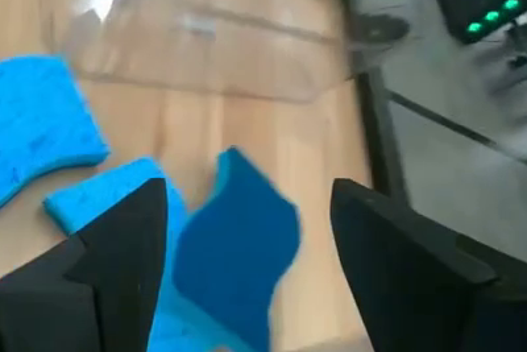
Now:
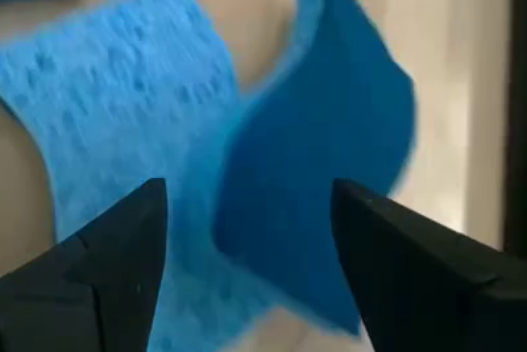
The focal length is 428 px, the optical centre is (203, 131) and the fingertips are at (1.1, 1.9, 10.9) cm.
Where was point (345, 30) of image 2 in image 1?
[246, 179]
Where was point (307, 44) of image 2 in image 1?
[223, 186]
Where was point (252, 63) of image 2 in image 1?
[193, 203]
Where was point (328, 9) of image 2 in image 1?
[234, 168]
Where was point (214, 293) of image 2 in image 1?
[180, 329]
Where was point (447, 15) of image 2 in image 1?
[322, 167]
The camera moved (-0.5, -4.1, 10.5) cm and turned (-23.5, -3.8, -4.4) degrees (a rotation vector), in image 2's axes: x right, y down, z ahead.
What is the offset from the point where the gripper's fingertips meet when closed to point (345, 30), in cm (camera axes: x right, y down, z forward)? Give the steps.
Same point in image 1: (246, 179)
Lens distortion: small
Corrected for the turn = (246, 179) rotated by (23.5, 3.8, 4.4) degrees = (281, 4)
Disparity in x = 281 - 345 = -64 px
Pixels from centre = 281 - 203 = 78 px
Depth = (focal length · move right - pixels from centre · move ahead) / disparity = (428 · (-0.5) - 78 · 10.5) / (-64) = (-214 - 819) / (-64) = -1033 / (-64) = 16.1 cm
Right of the camera = (x - centre x) · depth / focal length = (345 - 203) · 16.1 / 428 = 5.3 cm
Down from the camera = (y - centre y) · depth / focal length = (30 - 131) · 16.1 / 428 = -3.8 cm
Offset = (right, down, depth) - fingertips = (5.3, -3.8, 16.1) - (1.1, 1.9, 10.9) = (4.2, -5.7, 5.2) cm
If I closed now, would that point be between the fingertips? no
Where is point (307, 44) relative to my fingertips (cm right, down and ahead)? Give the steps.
Same point in image 1: (223, 186)
Lens distortion: small
Corrected for the turn = (223, 186) rotated by (23.5, 3.8, 4.4) degrees = (256, 9)
Disparity in x = 256 - 307 = -51 px
Pixels from centre = 256 - 203 = 53 px
Depth = (focal length · move right - pixels from centre · move ahead) / disparity = (428 · (-0.5) - 53 · 10.5) / (-51) = (-214 - 556.5) / (-51) = -770.5 / (-51) = 15.1 cm
Right of the camera = (x - centre x) · depth / focal length = (307 - 203) · 15.1 / 428 = 3.7 cm
Down from the camera = (y - centre y) · depth / focal length = (44 - 131) · 15.1 / 428 = -3.1 cm
Offset = (right, down, depth) - fingertips = (3.7, -3.1, 15.1) - (1.1, 1.9, 10.9) = (2.6, -5.0, 4.2) cm
If I closed now, would that point be between the fingertips? no
